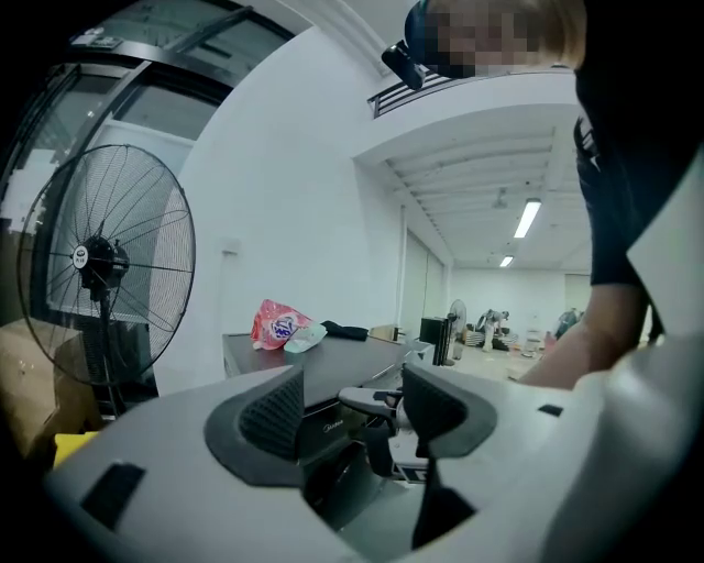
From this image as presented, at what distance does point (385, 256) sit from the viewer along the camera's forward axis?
80.13 inches

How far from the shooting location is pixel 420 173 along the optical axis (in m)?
1.906

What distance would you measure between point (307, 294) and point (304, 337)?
27.93 inches

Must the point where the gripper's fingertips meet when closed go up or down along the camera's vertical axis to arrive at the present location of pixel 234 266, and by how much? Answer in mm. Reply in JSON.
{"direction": "up", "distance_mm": 144}

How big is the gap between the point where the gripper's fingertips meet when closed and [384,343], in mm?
646

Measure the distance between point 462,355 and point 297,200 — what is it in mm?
4441

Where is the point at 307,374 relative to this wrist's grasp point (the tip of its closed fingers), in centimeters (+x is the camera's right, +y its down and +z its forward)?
(-12.2, 17.6, 26.4)

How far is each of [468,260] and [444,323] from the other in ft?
9.968

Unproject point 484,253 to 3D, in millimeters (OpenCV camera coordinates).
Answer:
(3713, -824, 3931)

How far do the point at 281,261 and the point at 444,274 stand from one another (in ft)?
16.082

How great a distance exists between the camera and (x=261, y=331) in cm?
50.9

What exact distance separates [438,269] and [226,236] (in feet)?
16.002

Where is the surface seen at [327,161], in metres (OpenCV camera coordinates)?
(-0.231, -1.084, 1.272)

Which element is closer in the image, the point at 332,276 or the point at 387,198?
the point at 332,276

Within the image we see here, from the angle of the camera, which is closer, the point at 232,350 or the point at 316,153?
the point at 232,350

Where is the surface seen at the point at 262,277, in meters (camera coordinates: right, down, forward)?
(-0.560, -0.030, 0.946)

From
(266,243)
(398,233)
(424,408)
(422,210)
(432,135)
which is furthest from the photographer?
(422,210)

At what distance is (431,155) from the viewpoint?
157.5 cm

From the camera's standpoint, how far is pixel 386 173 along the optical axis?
1.890m

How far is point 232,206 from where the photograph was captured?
0.784 m

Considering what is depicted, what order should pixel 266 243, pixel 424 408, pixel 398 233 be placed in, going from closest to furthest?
pixel 424 408, pixel 266 243, pixel 398 233

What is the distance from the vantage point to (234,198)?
2.580 ft

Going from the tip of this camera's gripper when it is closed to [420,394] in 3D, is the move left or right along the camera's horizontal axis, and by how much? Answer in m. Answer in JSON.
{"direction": "right", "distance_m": 0.026}

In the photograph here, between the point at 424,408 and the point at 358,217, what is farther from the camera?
the point at 358,217

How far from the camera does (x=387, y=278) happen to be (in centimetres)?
209.0

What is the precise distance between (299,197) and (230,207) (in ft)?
1.632

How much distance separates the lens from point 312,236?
122.0 cm
